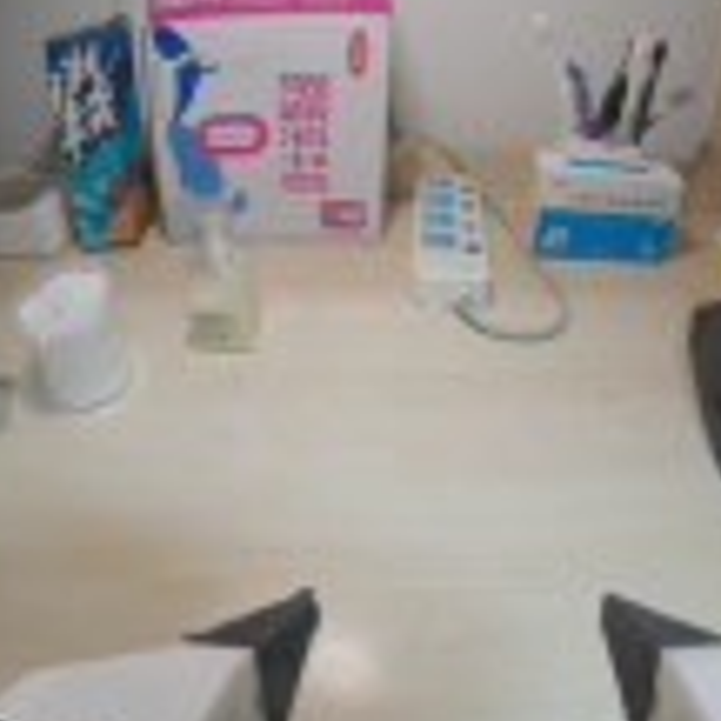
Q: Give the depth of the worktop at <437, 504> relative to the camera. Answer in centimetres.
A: 34.2 centimetres
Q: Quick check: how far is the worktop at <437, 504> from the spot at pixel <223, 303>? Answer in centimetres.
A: 20.7 centimetres
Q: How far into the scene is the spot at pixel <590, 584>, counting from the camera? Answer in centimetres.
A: 29.2 centimetres
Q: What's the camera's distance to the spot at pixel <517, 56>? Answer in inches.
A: 23.6 inches
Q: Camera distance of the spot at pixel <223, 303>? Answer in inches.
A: 16.4 inches
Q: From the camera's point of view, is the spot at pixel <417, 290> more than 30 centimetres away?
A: Yes
